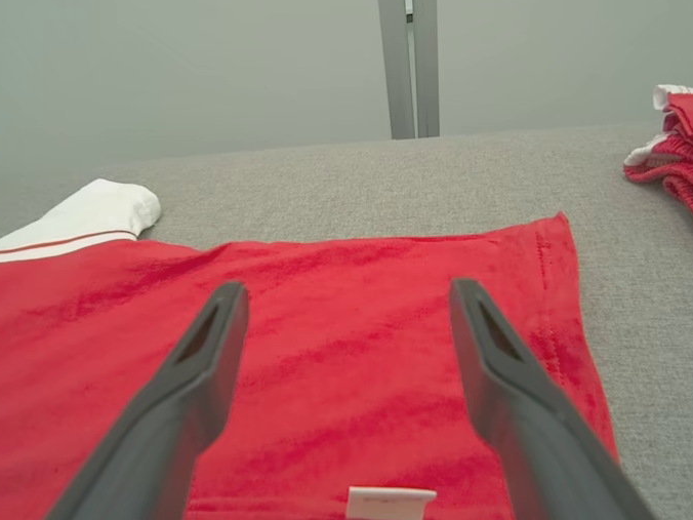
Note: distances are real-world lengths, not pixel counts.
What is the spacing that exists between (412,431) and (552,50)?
0.65 metres

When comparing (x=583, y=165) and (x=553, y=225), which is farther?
(x=583, y=165)

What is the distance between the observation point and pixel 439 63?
28.42 inches

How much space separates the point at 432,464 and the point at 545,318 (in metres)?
0.08

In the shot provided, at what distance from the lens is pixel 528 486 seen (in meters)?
0.07

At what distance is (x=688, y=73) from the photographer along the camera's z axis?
681 mm

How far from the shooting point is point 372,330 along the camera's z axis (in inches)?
10.11

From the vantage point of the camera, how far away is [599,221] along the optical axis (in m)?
0.31

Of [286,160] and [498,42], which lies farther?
[498,42]

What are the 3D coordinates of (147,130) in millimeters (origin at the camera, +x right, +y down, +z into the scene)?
(-337, -218, 840)

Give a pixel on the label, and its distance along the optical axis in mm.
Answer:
[391, 504], 172 mm

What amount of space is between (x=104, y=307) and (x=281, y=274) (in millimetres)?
109

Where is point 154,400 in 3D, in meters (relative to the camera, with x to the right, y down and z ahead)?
(-0.030, 0.022, 0.078)

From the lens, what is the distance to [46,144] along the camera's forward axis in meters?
0.88

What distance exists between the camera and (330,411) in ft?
0.73

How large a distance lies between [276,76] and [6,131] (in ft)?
1.70

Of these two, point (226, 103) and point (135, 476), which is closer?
point (135, 476)

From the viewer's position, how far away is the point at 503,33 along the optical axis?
68.6 centimetres
